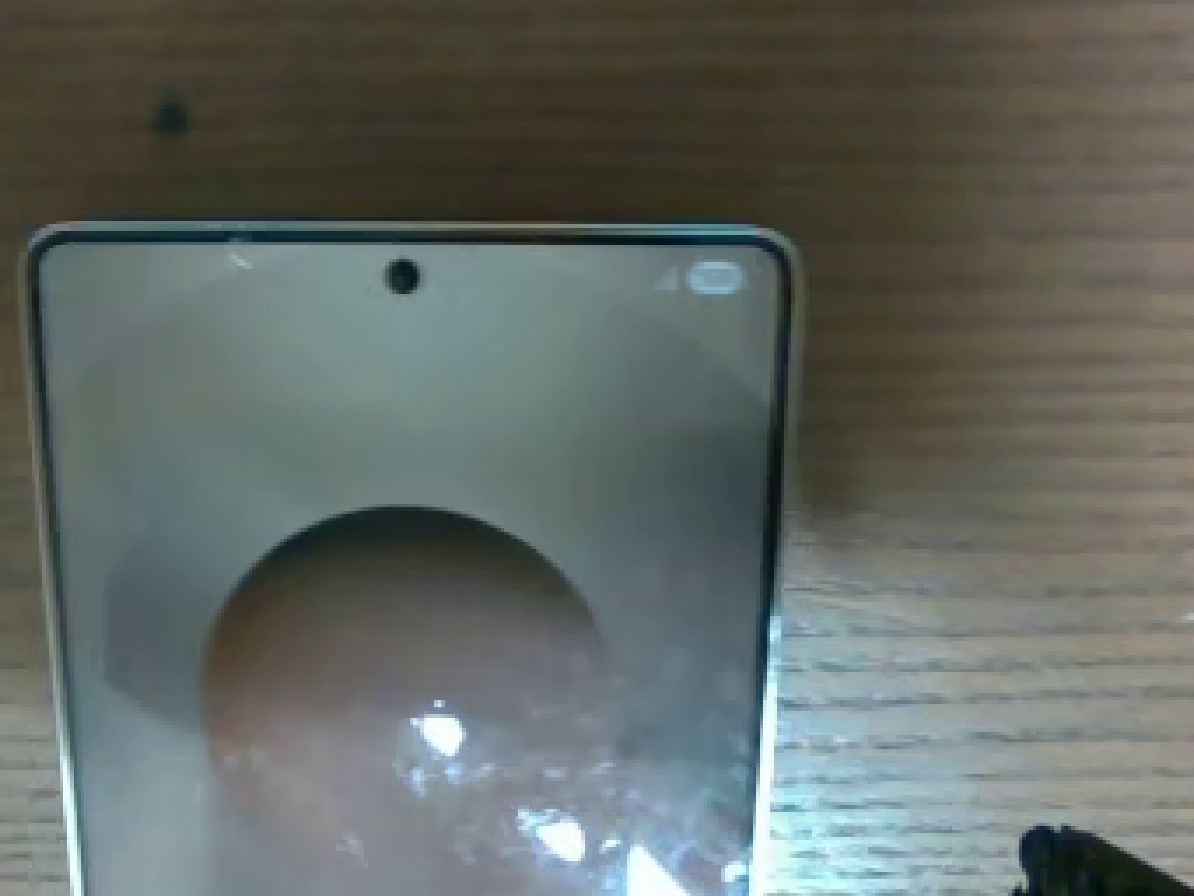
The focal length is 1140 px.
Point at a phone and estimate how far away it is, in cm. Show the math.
Pixel: (411, 435)
Opposite edges: (57, 672), (772, 672)
Size in the image = 772 - 57 = 715 px
Actual size ~ 7.6 cm
Distance = focal length * actual size / size in the image = 1140 * 7.6 / 715 = 12.1 cm
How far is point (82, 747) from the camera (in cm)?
12.4
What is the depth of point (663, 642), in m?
0.119
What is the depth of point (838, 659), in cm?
13.0
